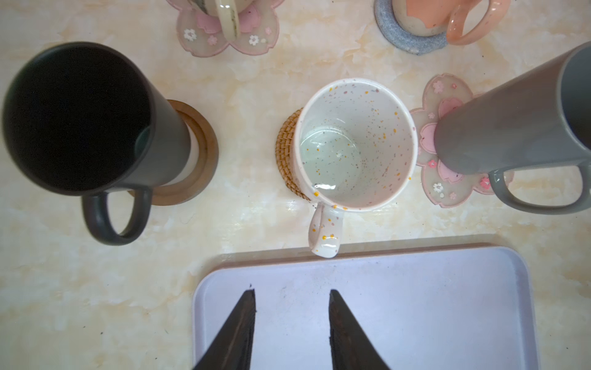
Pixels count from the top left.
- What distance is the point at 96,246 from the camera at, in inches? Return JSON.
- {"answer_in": 8.9}
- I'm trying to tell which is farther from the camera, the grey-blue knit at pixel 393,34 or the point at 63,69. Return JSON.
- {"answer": "grey-blue knit at pixel 393,34"}
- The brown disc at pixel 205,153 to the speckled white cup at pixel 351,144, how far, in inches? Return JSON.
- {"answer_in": 6.5}
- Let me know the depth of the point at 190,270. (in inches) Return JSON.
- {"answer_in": 9.1}
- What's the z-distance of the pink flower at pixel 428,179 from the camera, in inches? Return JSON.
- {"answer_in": 10.0}
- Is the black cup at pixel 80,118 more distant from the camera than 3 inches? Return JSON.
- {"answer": true}
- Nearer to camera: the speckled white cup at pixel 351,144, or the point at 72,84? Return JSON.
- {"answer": "point at 72,84"}
